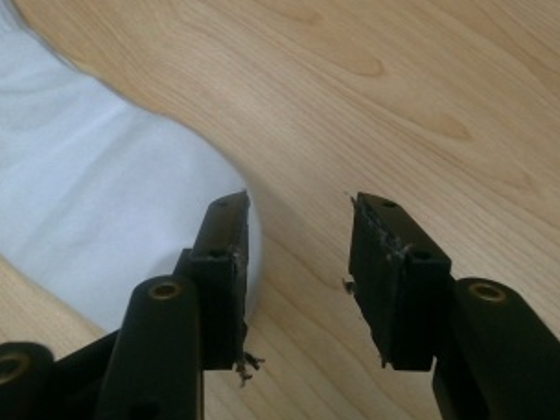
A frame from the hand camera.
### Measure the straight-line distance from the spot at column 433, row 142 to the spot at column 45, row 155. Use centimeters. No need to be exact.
Approximately 17 cm

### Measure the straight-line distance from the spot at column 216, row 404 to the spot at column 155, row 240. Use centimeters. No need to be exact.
Approximately 7 cm

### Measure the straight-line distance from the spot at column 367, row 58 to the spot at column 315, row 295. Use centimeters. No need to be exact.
Approximately 12 cm

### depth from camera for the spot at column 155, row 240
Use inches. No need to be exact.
Approximately 6 in

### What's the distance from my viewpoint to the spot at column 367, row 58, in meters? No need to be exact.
Approximately 0.20 m

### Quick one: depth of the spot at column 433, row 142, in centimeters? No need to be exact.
Approximately 19 cm

